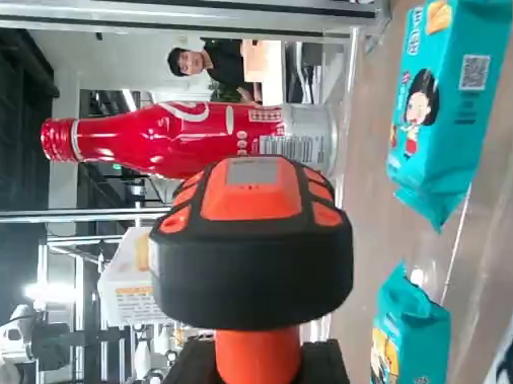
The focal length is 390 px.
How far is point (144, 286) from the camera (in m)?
0.260
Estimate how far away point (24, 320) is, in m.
0.807
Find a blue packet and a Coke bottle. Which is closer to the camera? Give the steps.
Blue packet: at (457, 33), depth: about 17.2 cm
Coke bottle: at (168, 140), depth: about 24.6 cm
Comparison: 17.2 < 24.6
Closer to the camera: blue packet
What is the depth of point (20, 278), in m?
4.529
